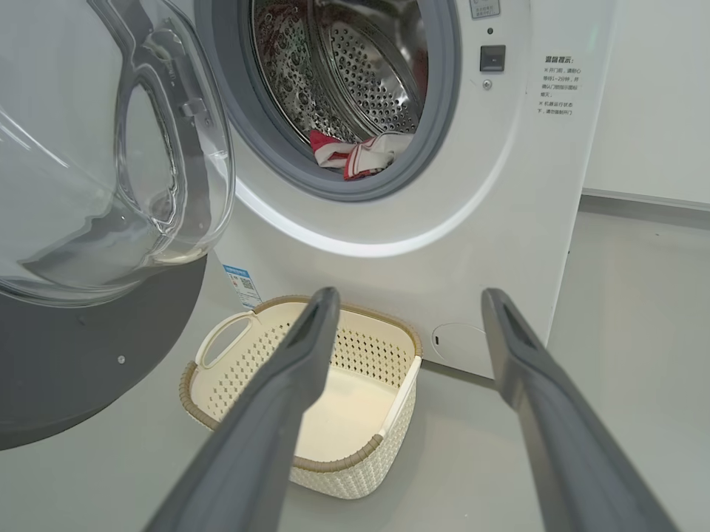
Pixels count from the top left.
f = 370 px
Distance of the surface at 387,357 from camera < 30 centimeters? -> No.
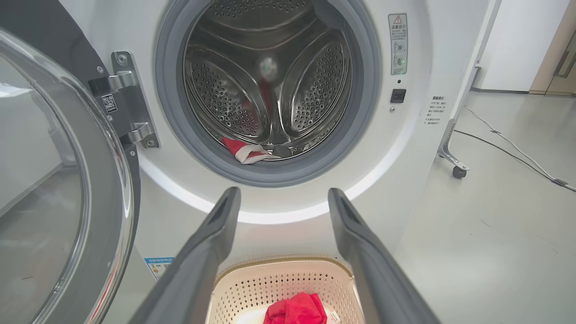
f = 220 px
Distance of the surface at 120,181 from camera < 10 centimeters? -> No.
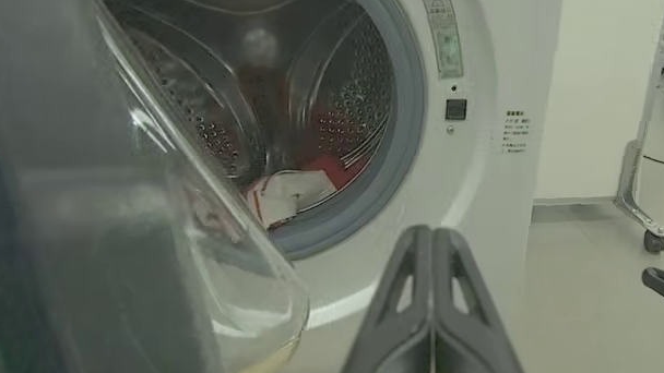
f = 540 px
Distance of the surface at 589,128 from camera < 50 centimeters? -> No.
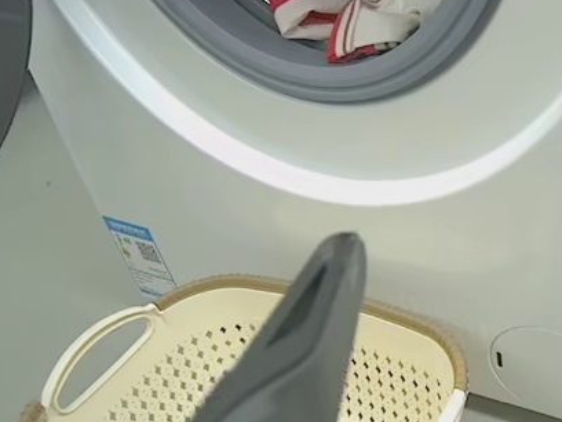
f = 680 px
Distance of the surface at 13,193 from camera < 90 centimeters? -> No.
